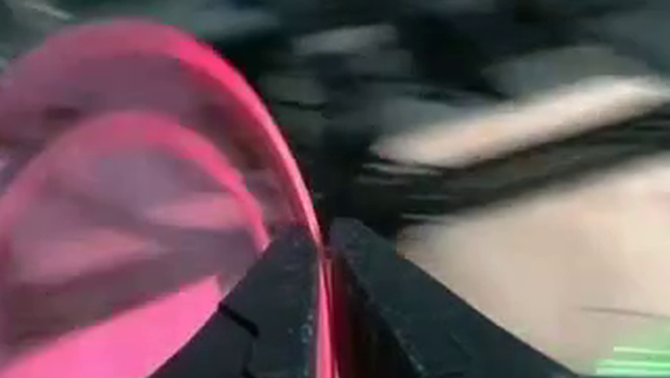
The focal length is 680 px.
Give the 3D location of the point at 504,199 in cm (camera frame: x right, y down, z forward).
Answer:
(16.6, 0.9, 69.6)

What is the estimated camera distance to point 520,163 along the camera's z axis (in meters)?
0.741

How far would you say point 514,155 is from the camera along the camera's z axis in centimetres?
75.9

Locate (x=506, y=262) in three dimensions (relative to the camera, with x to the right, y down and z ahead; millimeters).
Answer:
(150, 64, 629)

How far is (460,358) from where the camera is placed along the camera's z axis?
0.066m

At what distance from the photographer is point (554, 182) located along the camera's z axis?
27.95 inches

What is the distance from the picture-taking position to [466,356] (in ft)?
0.218

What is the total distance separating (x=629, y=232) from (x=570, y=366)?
171mm

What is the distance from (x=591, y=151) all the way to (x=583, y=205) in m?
0.082

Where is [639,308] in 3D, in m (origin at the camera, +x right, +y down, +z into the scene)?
(0.231, 0.090, 0.552)

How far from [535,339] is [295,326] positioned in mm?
508

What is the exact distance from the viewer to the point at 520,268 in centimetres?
61.7

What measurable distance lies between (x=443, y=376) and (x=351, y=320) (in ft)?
0.081

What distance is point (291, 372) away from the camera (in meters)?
0.062

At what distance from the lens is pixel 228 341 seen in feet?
0.220

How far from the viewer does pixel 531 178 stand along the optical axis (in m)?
0.712
